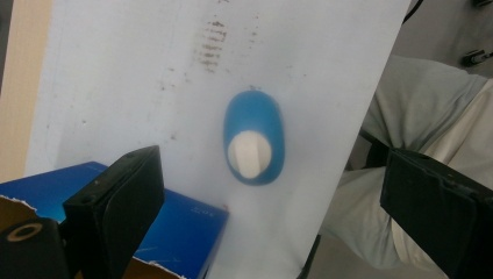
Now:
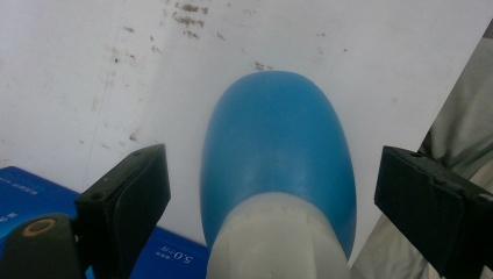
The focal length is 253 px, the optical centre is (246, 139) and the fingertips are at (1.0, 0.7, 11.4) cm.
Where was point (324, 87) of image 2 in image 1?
[293, 98]
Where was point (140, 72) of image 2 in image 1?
[177, 95]
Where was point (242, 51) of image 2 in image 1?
[241, 79]
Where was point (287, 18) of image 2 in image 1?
[268, 58]
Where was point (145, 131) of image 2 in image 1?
[181, 133]
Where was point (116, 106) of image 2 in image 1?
[162, 117]
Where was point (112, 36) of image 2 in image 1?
[160, 74]
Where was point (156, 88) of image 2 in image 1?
[188, 105]
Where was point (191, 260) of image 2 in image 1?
[213, 215]
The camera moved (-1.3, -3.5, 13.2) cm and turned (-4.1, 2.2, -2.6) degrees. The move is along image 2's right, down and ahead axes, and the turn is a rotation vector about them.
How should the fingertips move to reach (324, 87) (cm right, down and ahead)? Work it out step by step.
Match in image 1: (293, 98)
Lens distortion: small
Without the rotation = (293, 98) rotated by (4.1, -2.2, 2.6) degrees = (286, 81)
Shift in x = 286 - 324 = -38 px
Pixels from centre = 286 - 246 = 40 px
Depth = (focal length · move right - pixels from centre · move ahead) / shift = (253 · (-1.3) - 40 · 13.2) / (-38) = (-328.9 - 528) / (-38) = -856.9 / (-38) = 22.6 cm
Right of the camera = (x - centre x) · depth / focal length = (324 - 246) · 22.6 / 253 = 7.0 cm
Down from the camera = (y - centre y) · depth / focal length = (87 - 139) · 22.6 / 253 = -4.6 cm
Offset = (right, down, depth) - fingertips = (7.0, -4.6, 22.6) - (1.0, 0.7, 11.4) = (6.0, -5.3, 11.2) cm
If I closed now, would that point be between the fingertips? no
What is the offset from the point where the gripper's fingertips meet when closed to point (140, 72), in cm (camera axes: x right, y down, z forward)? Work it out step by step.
Match in image 1: (177, 95)
Lens distortion: small
Without the rotation = (177, 95) rotated by (4.1, -2.2, 2.6) degrees = (168, 72)
Shift in x = 168 - 140 = 28 px
Pixels from centre = 168 - 246 = -78 px
Depth = (focal length · move right - pixels from centre · move ahead) / shift = (253 · (-1.3) - (-78) · 13.2) / 28 = (-328.9 - (-1029.6)) / 28 = 700.7 / 28 = 25.0 cm
Right of the camera = (x - centre x) · depth / focal length = (140 - 246) · 25.0 / 253 = -10.5 cm
Down from the camera = (y - centre y) · depth / focal length = (72 - 139) · 25.0 / 253 = -6.6 cm
Offset = (right, down, depth) - fingertips = (-10.5, -6.6, 25.0) - (1.0, 0.7, 11.4) = (-11.5, -7.3, 13.6) cm
If I closed now, would that point be between the fingertips? no
